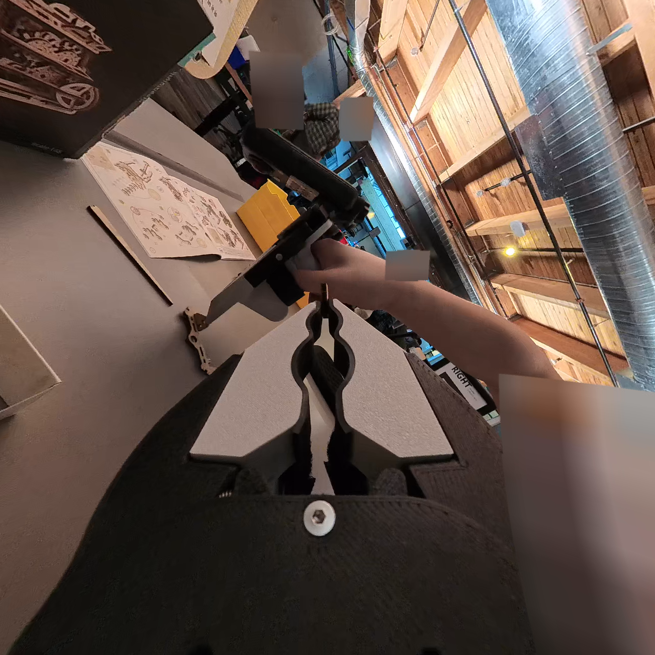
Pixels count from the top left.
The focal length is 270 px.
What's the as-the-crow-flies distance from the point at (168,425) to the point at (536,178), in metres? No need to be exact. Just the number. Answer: 3.3
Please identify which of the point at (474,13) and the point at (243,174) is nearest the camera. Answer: point at (474,13)
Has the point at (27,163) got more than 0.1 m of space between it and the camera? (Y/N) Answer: Y.
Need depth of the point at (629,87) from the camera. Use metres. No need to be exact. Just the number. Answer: 2.2
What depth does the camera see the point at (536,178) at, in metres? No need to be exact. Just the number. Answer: 2.4
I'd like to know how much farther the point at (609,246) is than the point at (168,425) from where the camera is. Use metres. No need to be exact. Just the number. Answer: 2.1
